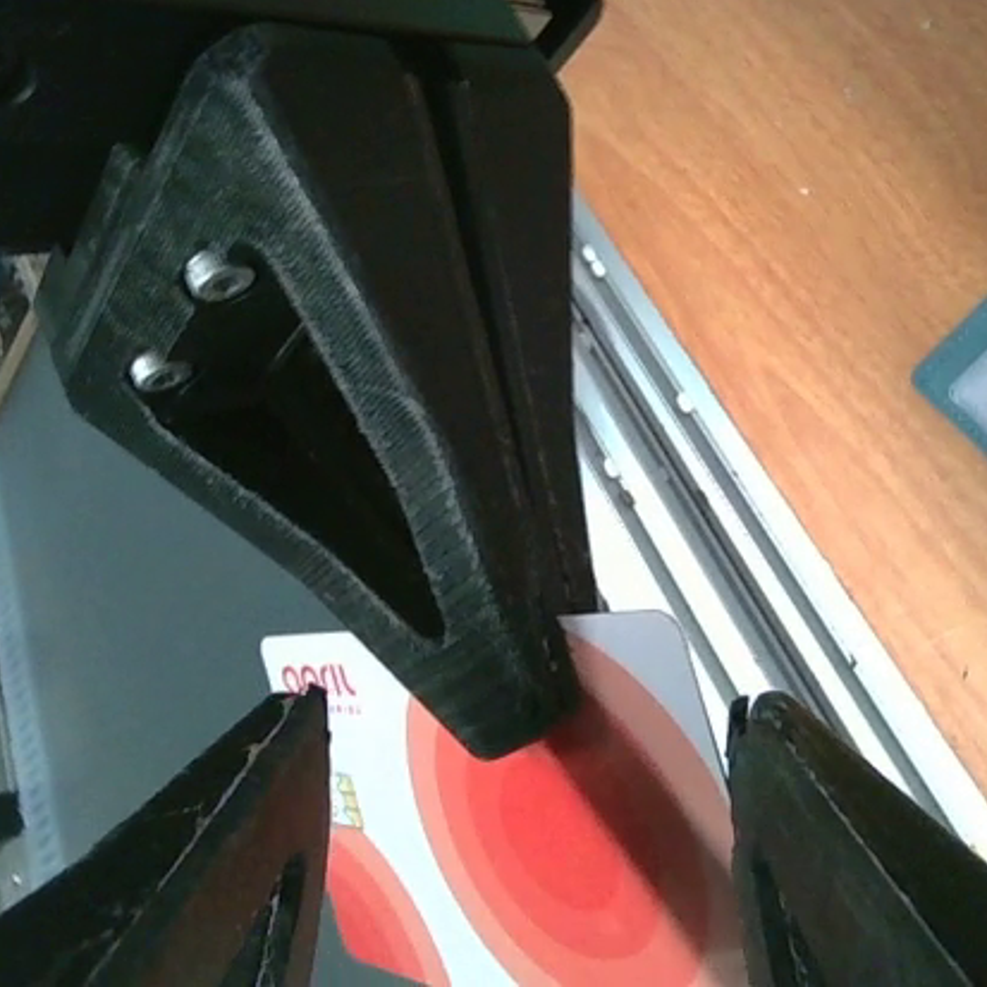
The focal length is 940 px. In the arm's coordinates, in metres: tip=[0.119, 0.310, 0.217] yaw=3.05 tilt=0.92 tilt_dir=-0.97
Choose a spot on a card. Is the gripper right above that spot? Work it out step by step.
Card: at (567, 861)
Spot straight below the gripper: (586, 729)
Gap right in the image ≈ -0.008 m
Gap up in the image ≈ -0.017 m
Image right, in the arm's axes = (cos(yaw), sin(yaw)) = (cos(3.05), sin(3.05)) = (-0.996, 0.091)
Image up, in the arm's axes = (-sin(yaw), cos(yaw)) = (-0.091, -0.996)
Move = gap right · image right + gap up · image up = -0.008 · (-0.996, 0.091) + (-0.017) · (-0.091, -0.996) = (0.010, 0.016) m
Target = tip + move = (0.119, 0.310) + (0.010, 0.016) = (0.129, 0.326) m
Length of the move = √(0.010² + 0.016²) = 0.019 m
Lined up (within 0.02 m)? 0.019 < 0.02, so yes
